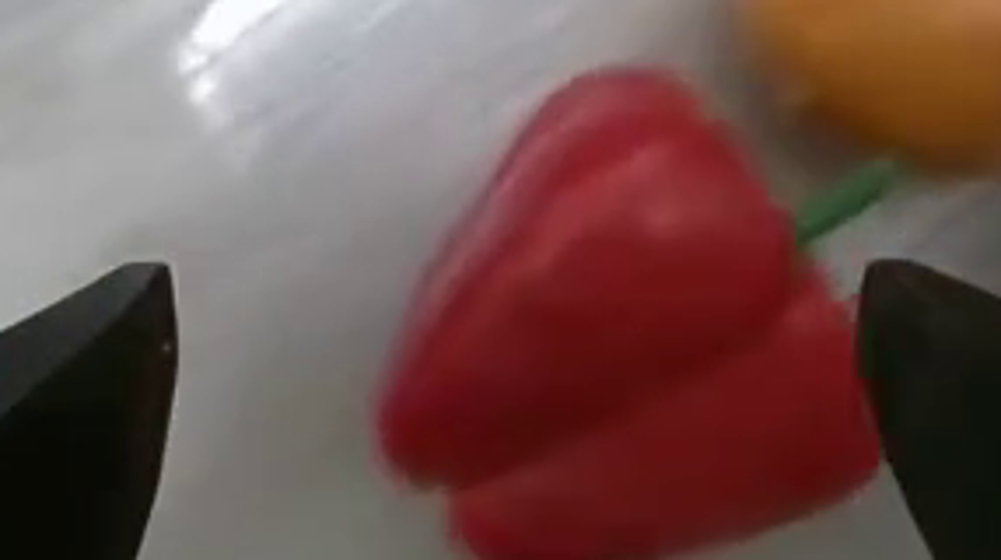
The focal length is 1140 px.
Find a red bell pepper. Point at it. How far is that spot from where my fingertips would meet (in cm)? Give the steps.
Where the fingertips would meet: pixel (518, 321), depth ≈ 11.0 cm
Red bell pepper: pixel (624, 404), depth ≈ 15.3 cm
Ahead = object depth - fingertip depth = 15.3 - 11.0 = 4.3 cm
Right of the fingertips ≈ 1.8 cm
Down from the fingertips ≈ 1.9 cm
Distance = sqrt(ahead^2 + right^2 + down^2) = sqrt(4.3^2 + 1.8^2 + 1.9^2) = 5.0 cm
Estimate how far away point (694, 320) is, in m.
0.145
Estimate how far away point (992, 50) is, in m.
0.170
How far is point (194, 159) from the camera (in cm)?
20.7
